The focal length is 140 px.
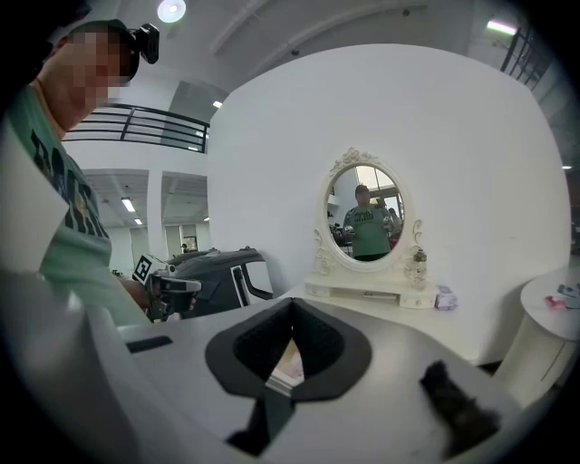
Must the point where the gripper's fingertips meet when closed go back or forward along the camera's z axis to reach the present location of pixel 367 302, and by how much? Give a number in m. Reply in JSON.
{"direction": "forward", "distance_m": 0.534}

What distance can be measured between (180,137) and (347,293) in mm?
3480

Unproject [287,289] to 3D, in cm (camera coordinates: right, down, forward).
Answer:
(-5.2, 50.3, 112.7)

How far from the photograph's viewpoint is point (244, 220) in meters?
1.458

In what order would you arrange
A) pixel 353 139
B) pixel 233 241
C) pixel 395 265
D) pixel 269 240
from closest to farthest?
pixel 395 265 < pixel 353 139 < pixel 269 240 < pixel 233 241

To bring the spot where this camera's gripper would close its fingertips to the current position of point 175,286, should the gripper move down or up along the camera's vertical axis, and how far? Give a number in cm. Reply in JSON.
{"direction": "down", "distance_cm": 7.6}

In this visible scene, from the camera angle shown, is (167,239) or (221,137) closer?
(221,137)

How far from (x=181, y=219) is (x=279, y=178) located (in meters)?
5.332

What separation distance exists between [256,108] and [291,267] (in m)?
1.773

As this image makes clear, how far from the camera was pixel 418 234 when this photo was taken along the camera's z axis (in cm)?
54.6

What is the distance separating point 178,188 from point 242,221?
7.663 ft

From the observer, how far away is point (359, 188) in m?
0.746

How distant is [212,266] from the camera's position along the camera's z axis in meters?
0.718

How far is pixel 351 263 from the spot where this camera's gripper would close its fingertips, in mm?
772

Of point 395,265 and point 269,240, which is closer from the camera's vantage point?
point 395,265

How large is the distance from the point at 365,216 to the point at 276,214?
69.0 cm

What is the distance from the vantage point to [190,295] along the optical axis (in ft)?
0.895

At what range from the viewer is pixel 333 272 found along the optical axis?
0.848 metres

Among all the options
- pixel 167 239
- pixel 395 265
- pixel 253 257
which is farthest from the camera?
pixel 167 239

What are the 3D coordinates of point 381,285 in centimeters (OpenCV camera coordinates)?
(45.2, 28.4, 61.4)

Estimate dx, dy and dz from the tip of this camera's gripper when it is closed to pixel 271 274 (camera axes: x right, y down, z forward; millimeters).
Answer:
(-202, 350, 1137)

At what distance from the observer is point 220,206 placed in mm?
1830

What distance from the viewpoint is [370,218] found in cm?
72.6

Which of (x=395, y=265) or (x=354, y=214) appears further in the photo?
(x=354, y=214)

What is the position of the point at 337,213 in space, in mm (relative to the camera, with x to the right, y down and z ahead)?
(278, -112, 844)

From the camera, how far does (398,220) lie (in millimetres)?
625

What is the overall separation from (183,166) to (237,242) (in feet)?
5.751
